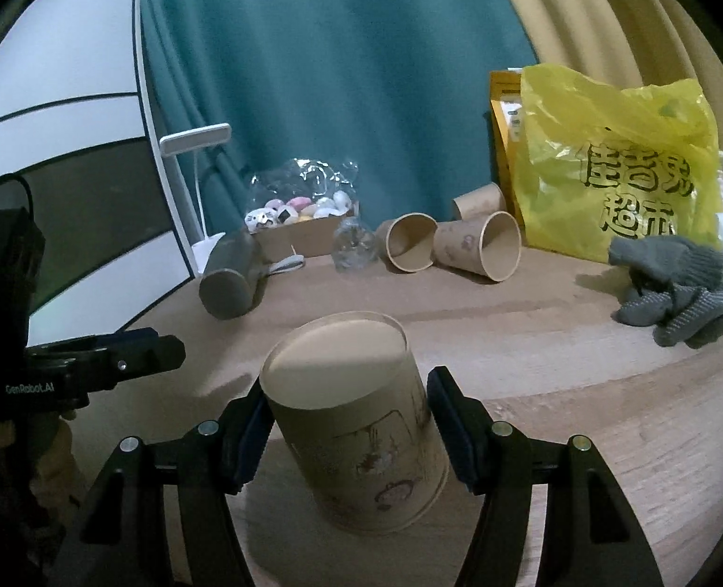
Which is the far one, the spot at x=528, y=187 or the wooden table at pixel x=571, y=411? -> The spot at x=528, y=187.
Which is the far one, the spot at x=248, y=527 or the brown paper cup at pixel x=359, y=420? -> The spot at x=248, y=527.
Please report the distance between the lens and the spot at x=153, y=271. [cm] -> Around 50 cm.
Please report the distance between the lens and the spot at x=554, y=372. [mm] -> Around 151 mm.
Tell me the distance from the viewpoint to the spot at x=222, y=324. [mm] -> Around 337 mm.
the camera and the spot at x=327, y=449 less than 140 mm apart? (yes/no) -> Yes.
